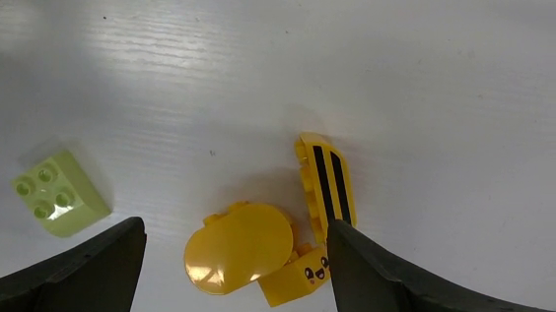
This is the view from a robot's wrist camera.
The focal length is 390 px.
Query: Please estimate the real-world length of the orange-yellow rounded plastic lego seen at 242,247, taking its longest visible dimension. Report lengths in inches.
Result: 2.5
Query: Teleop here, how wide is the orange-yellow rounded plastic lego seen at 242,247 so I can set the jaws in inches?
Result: 1.5
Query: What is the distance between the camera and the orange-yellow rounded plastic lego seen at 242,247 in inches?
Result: 8.2
